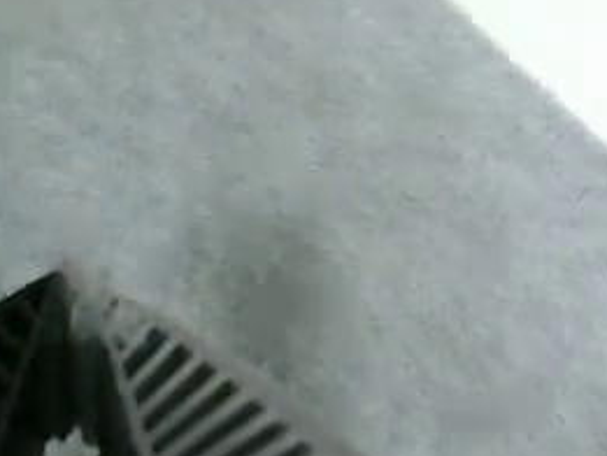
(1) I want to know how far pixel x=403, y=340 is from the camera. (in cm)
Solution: 37.4
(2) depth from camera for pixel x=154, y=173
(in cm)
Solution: 35.8
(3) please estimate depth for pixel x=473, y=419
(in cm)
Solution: 37.1
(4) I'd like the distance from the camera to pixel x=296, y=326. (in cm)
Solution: 35.4
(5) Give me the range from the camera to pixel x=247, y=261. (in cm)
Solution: 35.8
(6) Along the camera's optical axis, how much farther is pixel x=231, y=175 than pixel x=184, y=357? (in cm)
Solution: 26.5
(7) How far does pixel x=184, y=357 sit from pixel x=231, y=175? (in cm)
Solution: 26.7
